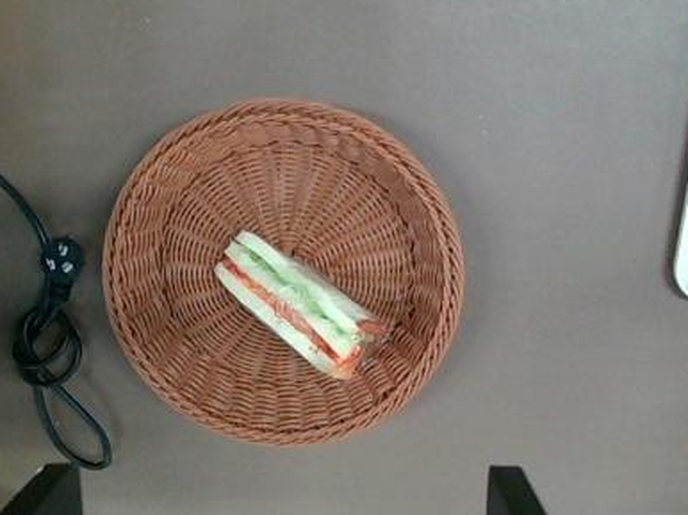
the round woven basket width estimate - 29.2cm
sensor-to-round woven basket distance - 57.8cm
